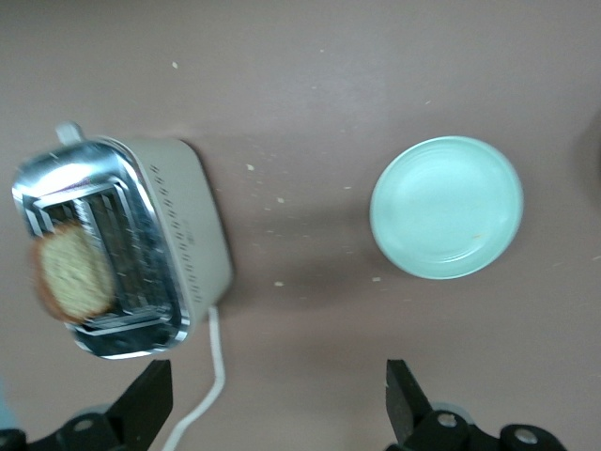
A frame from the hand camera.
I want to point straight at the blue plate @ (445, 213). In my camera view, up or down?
up
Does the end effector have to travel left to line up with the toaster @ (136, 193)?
yes
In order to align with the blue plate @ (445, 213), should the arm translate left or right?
right
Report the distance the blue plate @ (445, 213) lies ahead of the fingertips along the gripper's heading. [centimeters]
34.9 cm
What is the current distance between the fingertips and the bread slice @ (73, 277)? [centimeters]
31.6 cm
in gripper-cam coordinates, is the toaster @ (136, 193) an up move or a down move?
up
